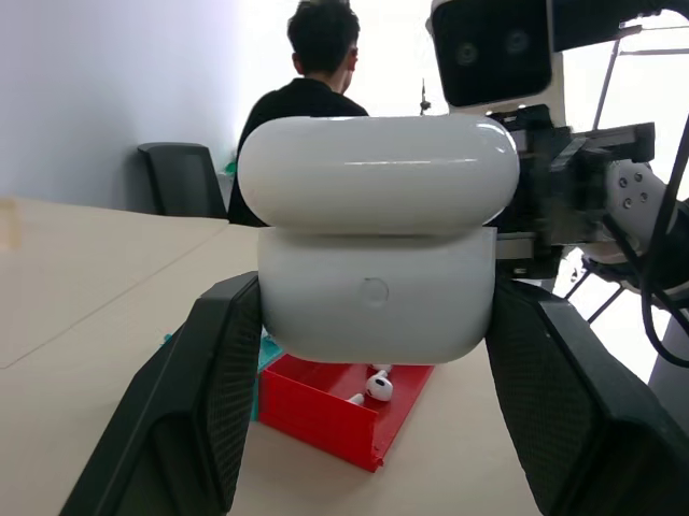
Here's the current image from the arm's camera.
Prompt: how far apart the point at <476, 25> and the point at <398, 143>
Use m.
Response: I'd say 0.101 metres.

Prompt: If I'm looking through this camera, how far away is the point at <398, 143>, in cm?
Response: Its depth is about 7.7 centimetres.

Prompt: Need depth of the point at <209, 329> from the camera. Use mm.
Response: Looks like 71 millimetres.

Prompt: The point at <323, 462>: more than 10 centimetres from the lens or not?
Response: Yes.

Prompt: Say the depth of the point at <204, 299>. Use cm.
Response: 7.9 centimetres or so.

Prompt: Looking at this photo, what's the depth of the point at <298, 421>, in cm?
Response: It's 24.1 centimetres away.

